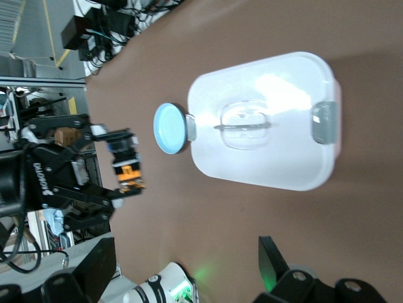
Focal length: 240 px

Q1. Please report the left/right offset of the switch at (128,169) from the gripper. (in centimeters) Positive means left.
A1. 9.0

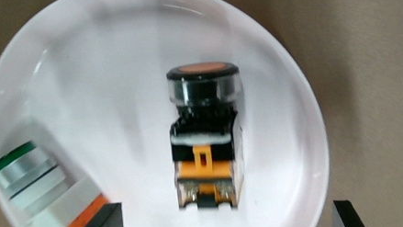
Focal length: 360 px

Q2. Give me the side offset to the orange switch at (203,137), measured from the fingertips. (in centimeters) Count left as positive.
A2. 1.0

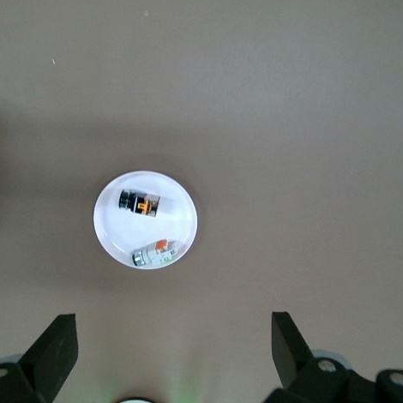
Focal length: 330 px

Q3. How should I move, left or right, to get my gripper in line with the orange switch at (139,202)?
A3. left

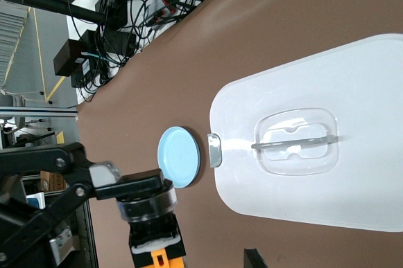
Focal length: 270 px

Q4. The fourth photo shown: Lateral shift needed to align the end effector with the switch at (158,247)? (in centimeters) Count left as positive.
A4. 0.2

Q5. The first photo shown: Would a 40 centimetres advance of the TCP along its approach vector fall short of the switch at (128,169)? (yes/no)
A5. No.

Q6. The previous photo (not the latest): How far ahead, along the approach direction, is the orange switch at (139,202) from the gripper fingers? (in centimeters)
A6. 40.3

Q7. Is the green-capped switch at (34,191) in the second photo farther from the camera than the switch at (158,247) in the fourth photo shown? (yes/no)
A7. Yes.

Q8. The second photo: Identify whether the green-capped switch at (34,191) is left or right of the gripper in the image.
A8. left

